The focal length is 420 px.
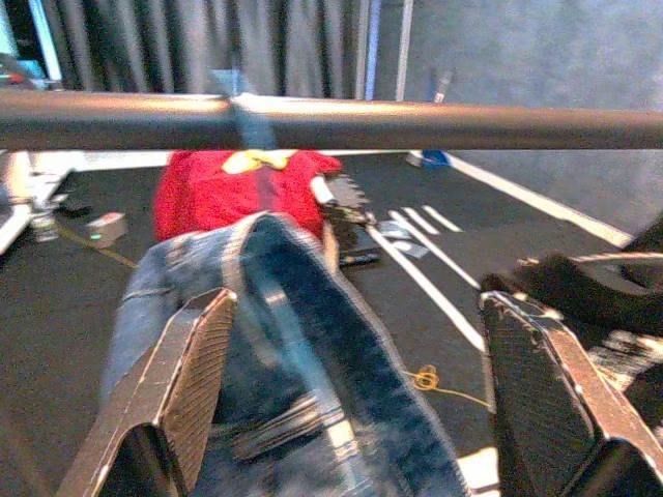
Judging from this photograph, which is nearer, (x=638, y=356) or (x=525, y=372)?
(x=525, y=372)

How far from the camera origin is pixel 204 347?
0.086 m

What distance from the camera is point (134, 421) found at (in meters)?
0.066

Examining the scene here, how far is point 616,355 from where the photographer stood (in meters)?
0.318

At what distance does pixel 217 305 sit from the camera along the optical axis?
9.6 centimetres

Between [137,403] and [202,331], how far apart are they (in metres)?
0.020

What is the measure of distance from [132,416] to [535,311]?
0.280 feet

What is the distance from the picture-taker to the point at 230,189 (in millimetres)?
1173

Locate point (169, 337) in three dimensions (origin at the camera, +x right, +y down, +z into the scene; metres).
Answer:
(-0.032, 0.018, 0.082)

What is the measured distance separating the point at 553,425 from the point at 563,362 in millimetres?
11

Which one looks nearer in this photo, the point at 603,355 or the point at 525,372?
the point at 525,372

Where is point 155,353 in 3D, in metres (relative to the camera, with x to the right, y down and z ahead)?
(-0.033, 0.020, 0.079)

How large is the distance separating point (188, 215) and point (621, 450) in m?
1.215

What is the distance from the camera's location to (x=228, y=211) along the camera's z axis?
113.1 centimetres

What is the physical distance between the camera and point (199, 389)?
0.264 feet

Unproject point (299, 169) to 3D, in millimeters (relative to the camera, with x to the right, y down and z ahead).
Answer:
(-103, -233, 1252)

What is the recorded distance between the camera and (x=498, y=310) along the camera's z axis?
0.109 m

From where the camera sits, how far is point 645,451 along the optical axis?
6.4cm

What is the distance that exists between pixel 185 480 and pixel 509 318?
80 millimetres
